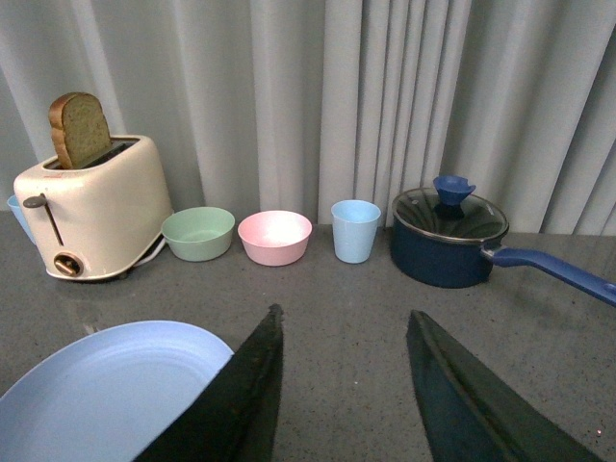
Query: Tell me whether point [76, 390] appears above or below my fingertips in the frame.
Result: Below
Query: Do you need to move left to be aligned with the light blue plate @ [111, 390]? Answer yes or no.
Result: Yes
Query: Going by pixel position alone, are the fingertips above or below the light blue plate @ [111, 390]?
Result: Above
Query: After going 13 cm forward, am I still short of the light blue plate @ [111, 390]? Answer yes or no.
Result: Yes
